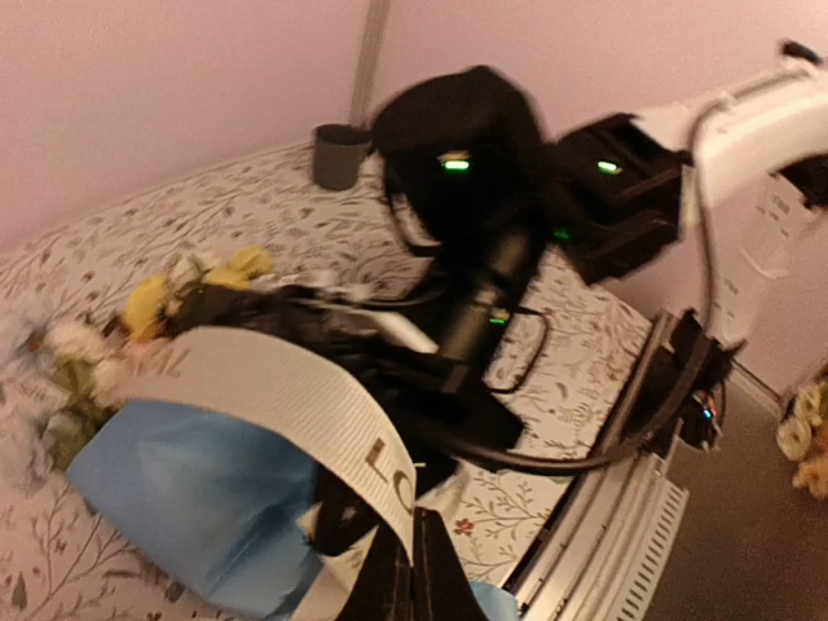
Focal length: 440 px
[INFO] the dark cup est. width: 8 cm.
